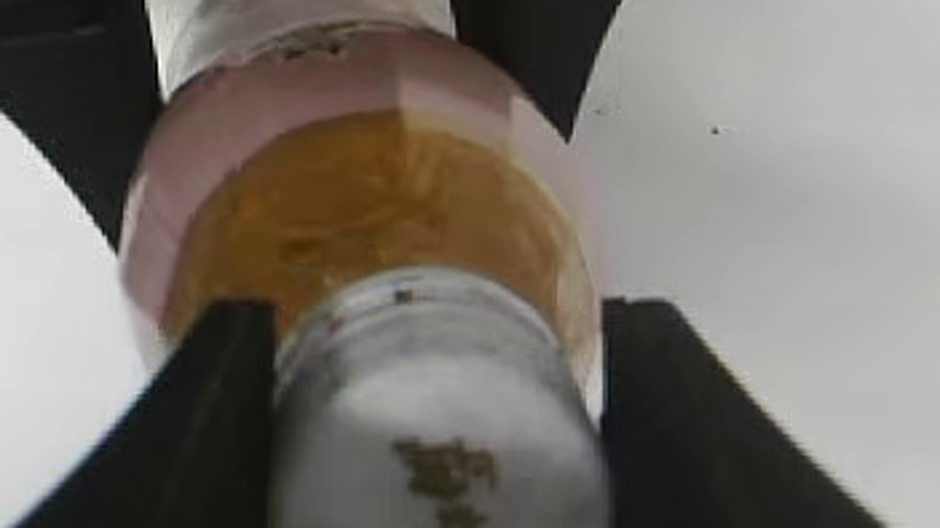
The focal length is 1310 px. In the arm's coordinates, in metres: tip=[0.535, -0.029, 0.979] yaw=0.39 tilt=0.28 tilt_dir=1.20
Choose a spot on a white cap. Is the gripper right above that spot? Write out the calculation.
White cap: at (443, 513)
Where the gripper would land: (443, 403)
Offset right in the image ≈ -0.004 m
Offset up in the image ≈ 0.000 m
Image right, in the arm's axes = (cos(yaw), sin(yaw)) = (cos(0.39), sin(0.39)) = (0.925, 0.380)
Image up, in the arm's axes = (-sin(yaw), cos(yaw)) = (-0.380, 0.925)
Move = offset right * image right + offset up * image up = -0.004 * (0.925, 0.380) + 0.000 * (-0.380, 0.925) = (-0.004, -0.002) m
New position = tip + move = (0.535, -0.029) + (-0.004, -0.002) = (0.531, -0.031) m
Distance to move = sqrt((-0.004)^2 + (-0.002)^2) = 0.004 m
Lined up (within 0.02 m)? 0.004 < 0.02, so yes
